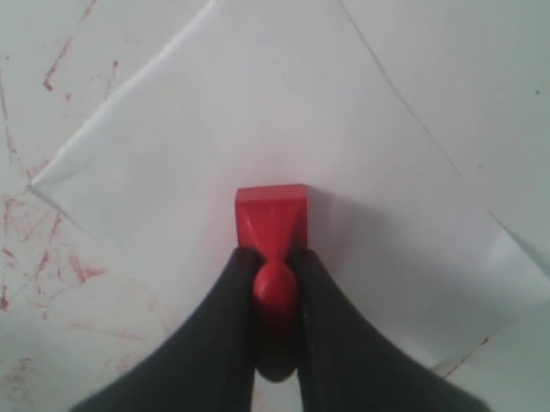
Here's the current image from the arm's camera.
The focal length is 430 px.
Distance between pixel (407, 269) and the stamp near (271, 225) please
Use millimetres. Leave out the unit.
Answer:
52
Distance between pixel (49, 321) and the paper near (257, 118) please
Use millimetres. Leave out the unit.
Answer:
91
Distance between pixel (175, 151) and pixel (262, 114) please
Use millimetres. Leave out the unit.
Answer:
27
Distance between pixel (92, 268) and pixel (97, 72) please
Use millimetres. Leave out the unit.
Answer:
58
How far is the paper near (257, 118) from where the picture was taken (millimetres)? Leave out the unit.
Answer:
123
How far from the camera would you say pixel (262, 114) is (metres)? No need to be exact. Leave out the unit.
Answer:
0.12
